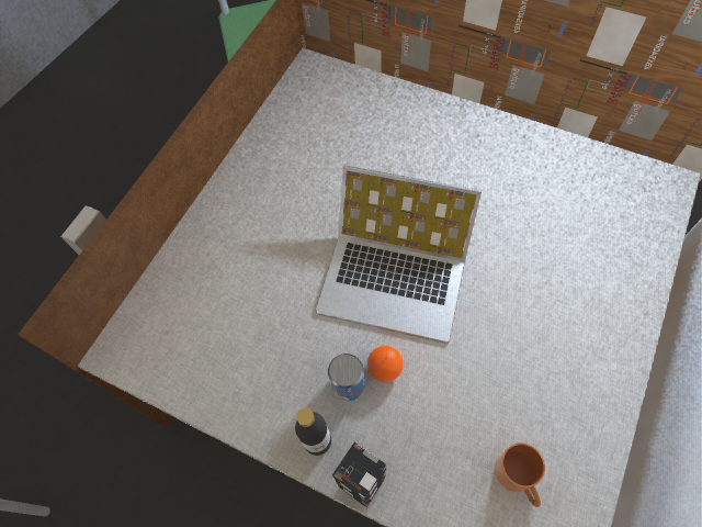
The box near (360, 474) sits 1.01 m from the camera.
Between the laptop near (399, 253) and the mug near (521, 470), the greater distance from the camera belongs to the laptop.
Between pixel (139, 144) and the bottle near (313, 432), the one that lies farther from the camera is pixel (139, 144).
